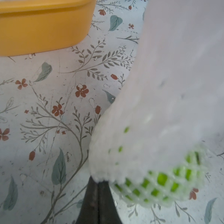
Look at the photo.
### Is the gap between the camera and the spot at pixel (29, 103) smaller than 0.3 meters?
Yes.

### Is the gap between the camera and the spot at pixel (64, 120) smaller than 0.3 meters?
Yes.

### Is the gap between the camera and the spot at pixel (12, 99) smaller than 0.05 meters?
No.

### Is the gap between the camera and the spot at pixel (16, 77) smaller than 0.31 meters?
Yes.

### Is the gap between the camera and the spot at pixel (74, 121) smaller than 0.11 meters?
No.

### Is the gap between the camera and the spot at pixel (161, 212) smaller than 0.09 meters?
No.

